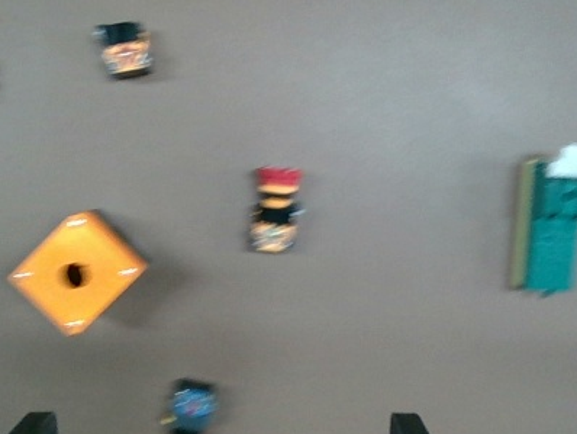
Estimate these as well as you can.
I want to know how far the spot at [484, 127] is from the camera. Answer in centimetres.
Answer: 53.0 centimetres
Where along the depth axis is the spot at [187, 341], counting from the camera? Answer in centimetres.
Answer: 53.5 centimetres
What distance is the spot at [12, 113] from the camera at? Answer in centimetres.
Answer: 50.3 centimetres
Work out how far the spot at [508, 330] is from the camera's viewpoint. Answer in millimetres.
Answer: 553 millimetres
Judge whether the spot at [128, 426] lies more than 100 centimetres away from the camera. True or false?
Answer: false
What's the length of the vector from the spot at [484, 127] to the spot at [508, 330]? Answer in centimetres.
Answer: 19.9 centimetres
